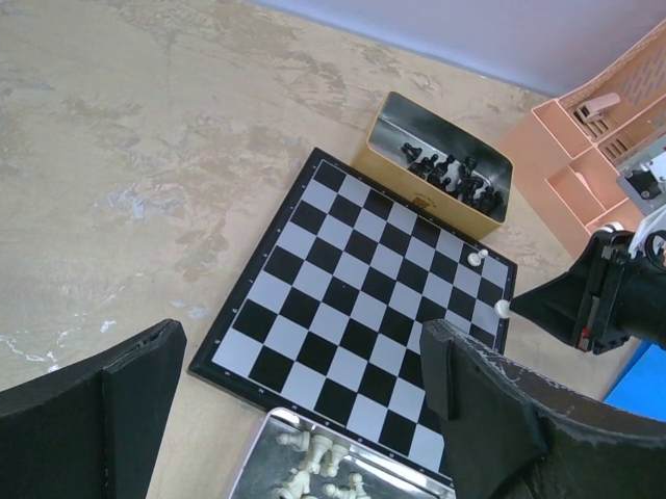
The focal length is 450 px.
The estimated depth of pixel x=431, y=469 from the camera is 393 millimetres.
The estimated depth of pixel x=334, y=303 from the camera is 431 millimetres.
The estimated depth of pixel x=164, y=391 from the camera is 128 millimetres.
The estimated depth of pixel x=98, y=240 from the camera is 392 millimetres.
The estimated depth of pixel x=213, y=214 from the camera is 444 millimetres.
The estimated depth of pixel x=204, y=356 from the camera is 367 millimetres.
